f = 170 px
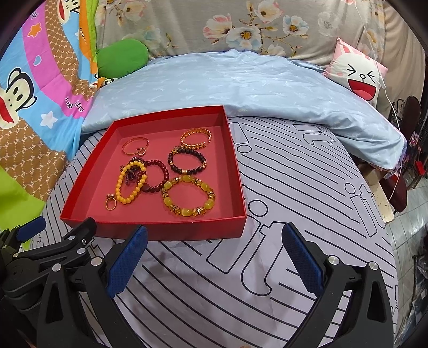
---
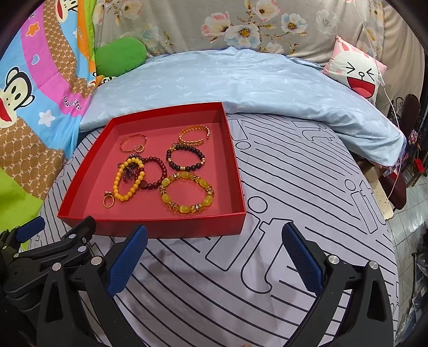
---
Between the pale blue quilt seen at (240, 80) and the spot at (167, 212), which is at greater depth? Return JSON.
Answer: {"result": "pale blue quilt seen at (240, 80)"}
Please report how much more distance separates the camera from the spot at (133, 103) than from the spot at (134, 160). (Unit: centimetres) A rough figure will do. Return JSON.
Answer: {"result_cm": 12}
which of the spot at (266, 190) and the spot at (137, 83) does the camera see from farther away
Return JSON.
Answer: {"result": "spot at (137, 83)"}
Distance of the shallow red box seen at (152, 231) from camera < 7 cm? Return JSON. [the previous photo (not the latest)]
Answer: {"result": false}
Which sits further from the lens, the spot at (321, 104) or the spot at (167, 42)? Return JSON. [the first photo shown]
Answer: {"result": "spot at (167, 42)"}
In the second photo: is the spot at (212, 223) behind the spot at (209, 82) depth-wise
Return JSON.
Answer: {"result": false}
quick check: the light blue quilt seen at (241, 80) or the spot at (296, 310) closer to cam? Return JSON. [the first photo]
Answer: {"result": "spot at (296, 310)"}
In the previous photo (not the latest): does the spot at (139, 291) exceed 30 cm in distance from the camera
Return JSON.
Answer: {"result": false}
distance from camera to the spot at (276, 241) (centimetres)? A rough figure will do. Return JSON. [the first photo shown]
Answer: {"result_cm": 18}
